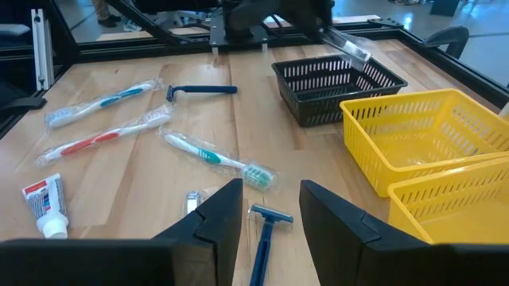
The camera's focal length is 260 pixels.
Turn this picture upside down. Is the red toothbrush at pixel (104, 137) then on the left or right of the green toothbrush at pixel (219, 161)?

Right

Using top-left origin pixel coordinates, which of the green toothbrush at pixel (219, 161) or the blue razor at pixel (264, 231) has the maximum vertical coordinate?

The blue razor

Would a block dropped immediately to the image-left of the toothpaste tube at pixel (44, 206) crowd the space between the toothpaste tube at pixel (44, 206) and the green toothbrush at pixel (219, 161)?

No

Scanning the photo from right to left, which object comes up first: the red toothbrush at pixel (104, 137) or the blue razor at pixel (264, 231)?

The blue razor

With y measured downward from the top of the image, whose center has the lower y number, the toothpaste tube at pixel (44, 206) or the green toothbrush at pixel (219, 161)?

The green toothbrush

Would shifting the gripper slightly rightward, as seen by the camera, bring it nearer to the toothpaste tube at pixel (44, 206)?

No

